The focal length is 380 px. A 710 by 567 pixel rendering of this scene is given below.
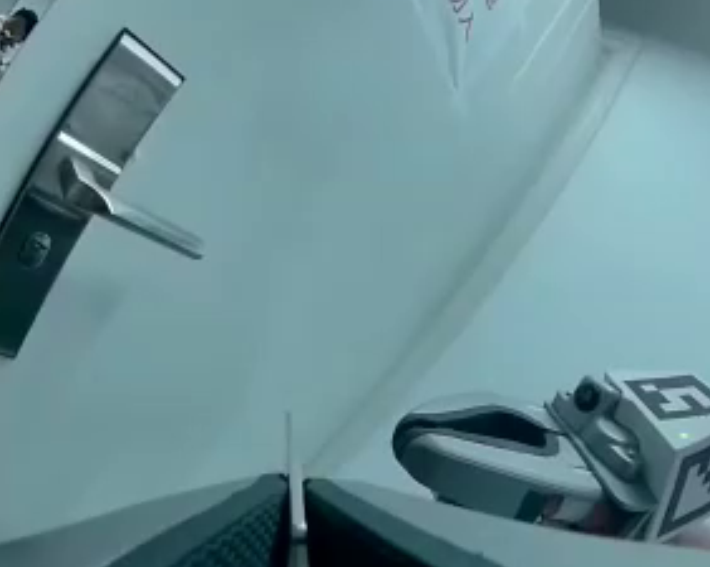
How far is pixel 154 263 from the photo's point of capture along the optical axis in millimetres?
370

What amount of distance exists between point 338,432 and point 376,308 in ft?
1.20

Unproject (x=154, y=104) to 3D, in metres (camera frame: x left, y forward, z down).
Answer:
(0.171, 0.288, -0.161)

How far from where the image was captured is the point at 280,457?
767mm

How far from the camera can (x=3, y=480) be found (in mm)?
336

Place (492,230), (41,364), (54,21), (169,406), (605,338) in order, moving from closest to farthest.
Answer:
(54,21)
(41,364)
(169,406)
(605,338)
(492,230)

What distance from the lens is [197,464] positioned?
23.24 inches

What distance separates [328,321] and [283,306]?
0.11 m

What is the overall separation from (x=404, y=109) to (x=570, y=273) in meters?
0.56

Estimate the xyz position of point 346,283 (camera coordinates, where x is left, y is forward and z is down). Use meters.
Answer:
(0.014, 0.610, 0.000)

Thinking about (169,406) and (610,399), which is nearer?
(610,399)

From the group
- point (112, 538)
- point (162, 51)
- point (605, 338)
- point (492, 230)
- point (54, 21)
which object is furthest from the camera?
point (492, 230)

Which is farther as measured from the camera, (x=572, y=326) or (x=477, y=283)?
(x=477, y=283)

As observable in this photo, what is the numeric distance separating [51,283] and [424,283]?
25.58 inches

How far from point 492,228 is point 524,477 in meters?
0.78

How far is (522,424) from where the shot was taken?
226 mm

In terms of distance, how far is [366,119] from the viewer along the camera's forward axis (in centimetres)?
47.1

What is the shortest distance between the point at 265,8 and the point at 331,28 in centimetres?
8.3

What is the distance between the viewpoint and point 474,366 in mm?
833

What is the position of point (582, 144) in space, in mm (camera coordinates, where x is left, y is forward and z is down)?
(-569, 872, -340)

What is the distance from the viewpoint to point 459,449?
0.565 feet

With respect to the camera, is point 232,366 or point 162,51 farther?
point 232,366

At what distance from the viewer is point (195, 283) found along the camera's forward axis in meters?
0.42
